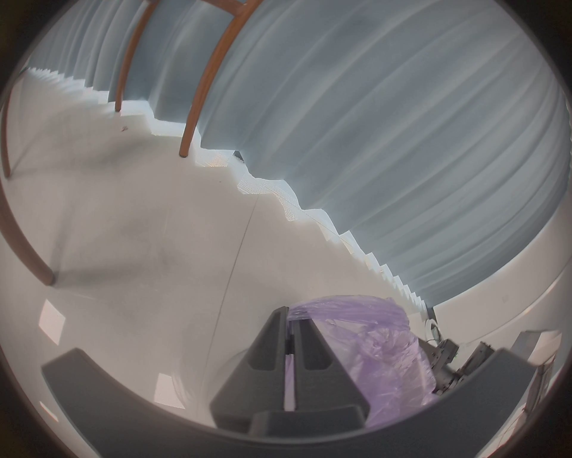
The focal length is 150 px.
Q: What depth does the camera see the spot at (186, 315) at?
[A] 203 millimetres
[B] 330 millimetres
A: [A] 203 millimetres
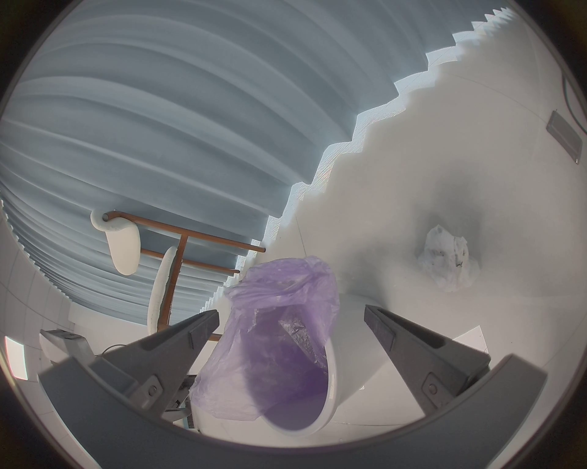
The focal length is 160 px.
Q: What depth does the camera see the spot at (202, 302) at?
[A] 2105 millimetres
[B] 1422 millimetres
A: [B] 1422 millimetres
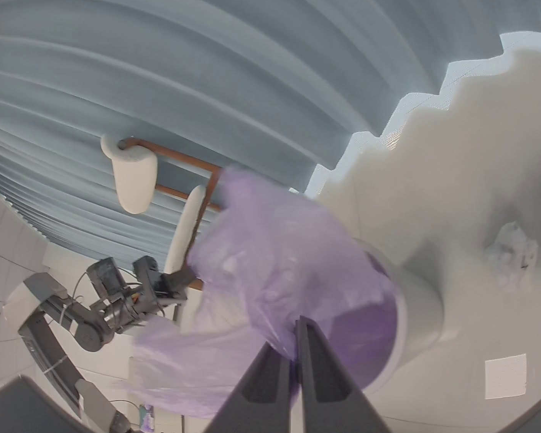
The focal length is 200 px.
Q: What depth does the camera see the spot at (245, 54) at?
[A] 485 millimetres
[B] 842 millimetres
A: [A] 485 millimetres
